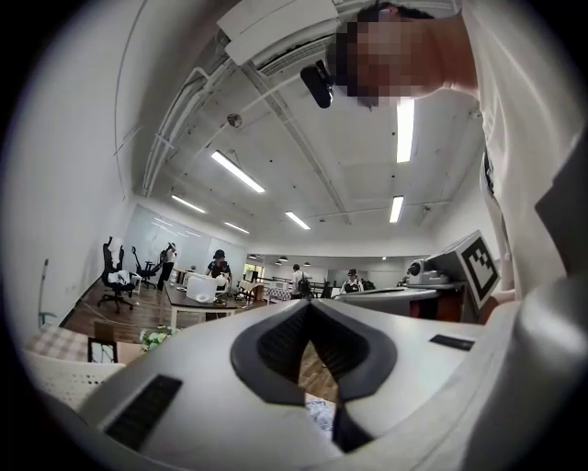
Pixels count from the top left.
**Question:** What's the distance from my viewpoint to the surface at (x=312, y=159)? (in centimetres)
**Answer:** 218.3 cm

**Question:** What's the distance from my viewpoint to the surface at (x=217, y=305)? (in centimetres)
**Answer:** 130.6 cm

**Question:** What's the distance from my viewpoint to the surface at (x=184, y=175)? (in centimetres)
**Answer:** 292.4 cm

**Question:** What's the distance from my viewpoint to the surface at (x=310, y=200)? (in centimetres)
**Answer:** 351.0 cm

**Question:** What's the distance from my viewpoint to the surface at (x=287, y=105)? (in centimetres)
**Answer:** 140.9 cm

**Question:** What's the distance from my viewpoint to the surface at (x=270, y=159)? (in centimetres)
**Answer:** 246.8 cm

